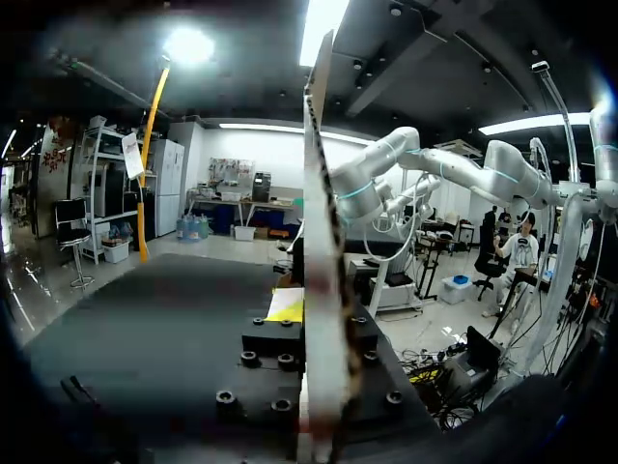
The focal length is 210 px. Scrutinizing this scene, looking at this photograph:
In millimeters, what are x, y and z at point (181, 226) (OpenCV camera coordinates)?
(-2380, -4, 3214)

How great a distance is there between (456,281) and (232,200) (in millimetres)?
4351

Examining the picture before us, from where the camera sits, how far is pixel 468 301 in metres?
1.927

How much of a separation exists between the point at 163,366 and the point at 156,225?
3.978 metres

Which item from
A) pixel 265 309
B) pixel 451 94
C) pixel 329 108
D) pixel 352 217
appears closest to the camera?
pixel 265 309

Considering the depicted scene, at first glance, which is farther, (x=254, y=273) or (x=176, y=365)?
(x=254, y=273)

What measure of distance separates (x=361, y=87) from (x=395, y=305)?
348.3 centimetres

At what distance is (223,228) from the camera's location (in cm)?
423.8

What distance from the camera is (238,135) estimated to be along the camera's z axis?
4.541 metres

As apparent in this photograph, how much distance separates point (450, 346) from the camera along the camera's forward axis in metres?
1.087

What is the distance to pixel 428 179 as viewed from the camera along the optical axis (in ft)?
4.197

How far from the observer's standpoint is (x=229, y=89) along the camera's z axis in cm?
337.7

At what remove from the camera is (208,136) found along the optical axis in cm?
442.3

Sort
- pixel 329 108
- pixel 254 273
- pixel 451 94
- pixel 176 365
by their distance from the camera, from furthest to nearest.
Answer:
pixel 329 108
pixel 451 94
pixel 254 273
pixel 176 365

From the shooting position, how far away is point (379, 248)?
1370mm

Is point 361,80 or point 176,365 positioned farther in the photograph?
point 361,80

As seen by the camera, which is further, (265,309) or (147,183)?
(147,183)

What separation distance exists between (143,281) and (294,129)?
4.816 metres

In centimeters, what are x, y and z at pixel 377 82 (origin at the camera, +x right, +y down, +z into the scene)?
(105.3, -228.5, 251.9)

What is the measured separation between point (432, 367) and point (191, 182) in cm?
524.0

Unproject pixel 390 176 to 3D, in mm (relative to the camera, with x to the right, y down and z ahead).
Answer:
(2159, -1363, 5103)

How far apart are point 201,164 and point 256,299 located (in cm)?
511.8

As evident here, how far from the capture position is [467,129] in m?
3.311
